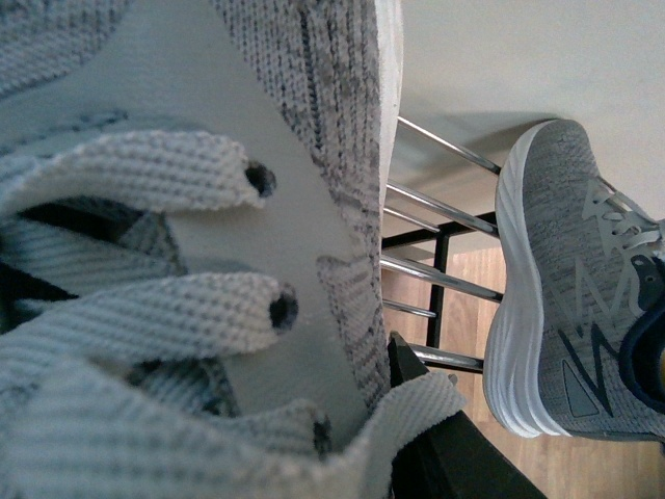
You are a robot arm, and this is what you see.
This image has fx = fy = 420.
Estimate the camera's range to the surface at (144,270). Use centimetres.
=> 5.7 cm.
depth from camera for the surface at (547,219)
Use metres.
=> The depth is 0.294 m.
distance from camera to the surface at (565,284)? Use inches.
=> Roughly 10.9 in.
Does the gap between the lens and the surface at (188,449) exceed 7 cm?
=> No
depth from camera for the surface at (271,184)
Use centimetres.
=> It's about 6.3 cm away.
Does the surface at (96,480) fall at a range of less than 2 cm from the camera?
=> No
